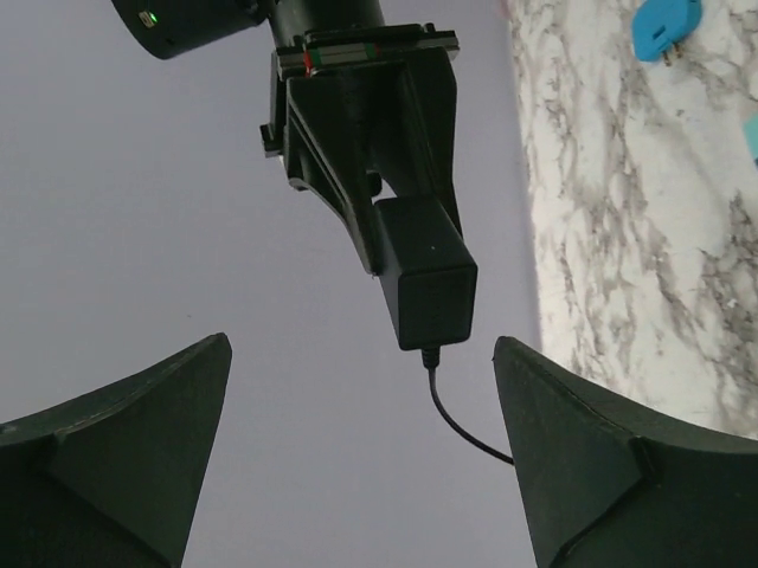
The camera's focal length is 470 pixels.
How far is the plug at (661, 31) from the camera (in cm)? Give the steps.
Actual span ≈ 6.1 cm
Edge pixels: (631, 31), (692, 31)
Span in pixels = 692 - 631 = 61 px
Distance = focal length * actual span / span in pixels = 470 * 6.1 / 61 = 47.0 cm
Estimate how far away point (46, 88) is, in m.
0.616
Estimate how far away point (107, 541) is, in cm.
8.3
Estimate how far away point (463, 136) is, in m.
0.736
